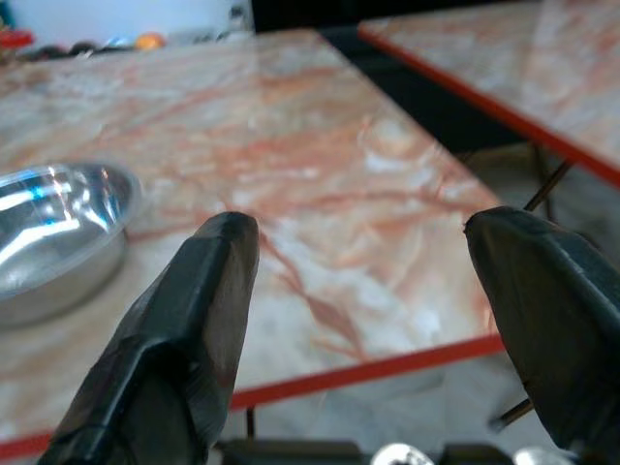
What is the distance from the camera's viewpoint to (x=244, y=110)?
466mm

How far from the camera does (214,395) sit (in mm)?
63

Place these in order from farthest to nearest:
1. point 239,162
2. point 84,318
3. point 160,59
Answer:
point 160,59, point 239,162, point 84,318

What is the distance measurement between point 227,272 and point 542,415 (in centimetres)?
6.5

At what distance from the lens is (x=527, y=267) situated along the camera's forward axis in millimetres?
74

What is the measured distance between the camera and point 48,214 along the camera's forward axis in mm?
262

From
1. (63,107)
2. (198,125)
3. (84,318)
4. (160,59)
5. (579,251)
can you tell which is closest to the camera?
(579,251)

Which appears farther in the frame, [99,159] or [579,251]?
[99,159]

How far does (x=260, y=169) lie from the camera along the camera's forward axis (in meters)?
0.343

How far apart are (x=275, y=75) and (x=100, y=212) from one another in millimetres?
411

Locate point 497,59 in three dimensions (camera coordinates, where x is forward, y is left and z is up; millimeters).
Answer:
(547, -269, 242)

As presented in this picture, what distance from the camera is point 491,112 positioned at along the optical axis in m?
0.440

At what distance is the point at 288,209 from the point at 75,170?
149 mm

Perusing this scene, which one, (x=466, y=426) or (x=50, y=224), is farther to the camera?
(x=466, y=426)

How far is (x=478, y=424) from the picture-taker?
851 mm

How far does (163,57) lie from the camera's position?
0.797 meters

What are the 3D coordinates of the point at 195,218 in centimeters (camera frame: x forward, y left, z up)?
(28.6, 8.5, 0.7)

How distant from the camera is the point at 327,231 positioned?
26.1cm

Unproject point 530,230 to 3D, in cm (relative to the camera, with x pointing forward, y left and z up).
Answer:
(7.6, -4.4, 0.0)

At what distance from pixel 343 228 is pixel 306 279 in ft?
0.176

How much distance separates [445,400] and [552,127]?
0.748 metres

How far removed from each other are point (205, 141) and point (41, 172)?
167mm

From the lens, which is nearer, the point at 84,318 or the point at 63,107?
the point at 84,318
